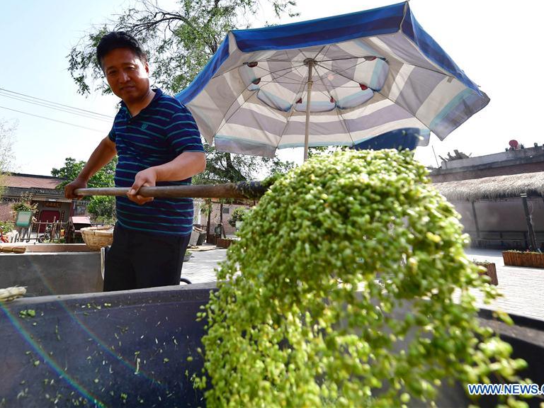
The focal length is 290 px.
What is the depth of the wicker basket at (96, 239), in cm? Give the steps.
Opposite edges: (80, 233), (113, 233)
Actual size ≈ 33.9 cm
Apparent size = 113 - 80 = 33 px
Depth = focal length × actual size / apparent size = 290 × 33.9 / 33 = 297.9 cm
